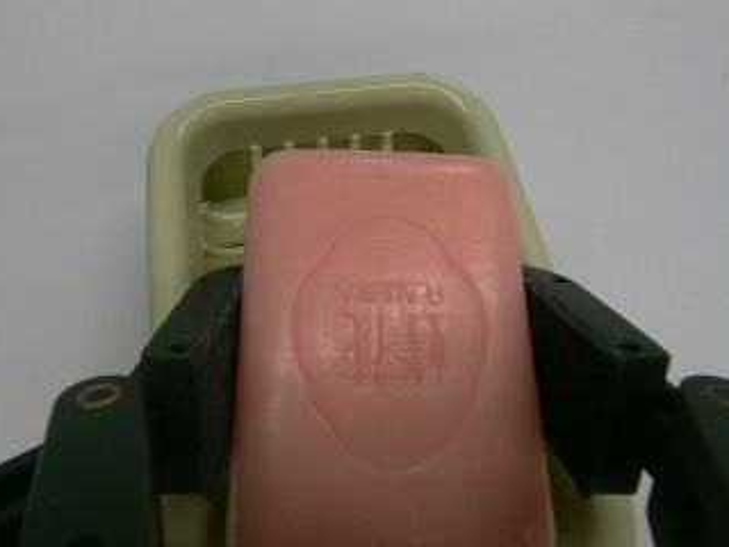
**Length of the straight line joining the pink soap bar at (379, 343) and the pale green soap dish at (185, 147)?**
0.072 metres

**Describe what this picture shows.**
A pink bar of soap with an embossed emblem is held between two black gripper fingers above a pale green soap dish on a plain light surface.

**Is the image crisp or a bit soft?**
It is a bit soft, with slightly blurred fine detail.

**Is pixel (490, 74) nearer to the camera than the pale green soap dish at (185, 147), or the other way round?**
the pale green soap dish at (185, 147)

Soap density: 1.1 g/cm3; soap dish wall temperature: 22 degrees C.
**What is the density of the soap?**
1.1 g/cm3

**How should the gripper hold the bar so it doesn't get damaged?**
Grip it by its two long sides with gentle, even pressure so it doesn't get dented or slip.

